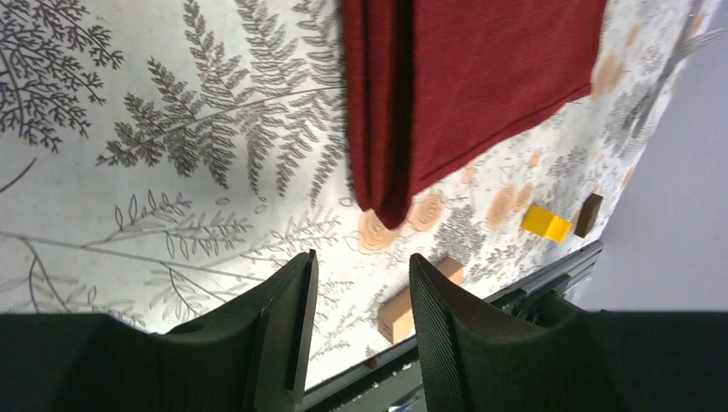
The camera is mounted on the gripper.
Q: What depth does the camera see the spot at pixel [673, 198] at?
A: 663 millimetres or so.
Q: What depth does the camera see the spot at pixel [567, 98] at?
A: 282 millimetres or so.
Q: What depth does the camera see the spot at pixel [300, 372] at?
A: 110 millimetres or so.
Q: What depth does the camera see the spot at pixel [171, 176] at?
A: 120 millimetres or so.
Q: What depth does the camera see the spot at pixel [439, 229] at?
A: 257 millimetres or so.
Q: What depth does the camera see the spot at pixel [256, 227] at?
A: 152 millimetres or so.
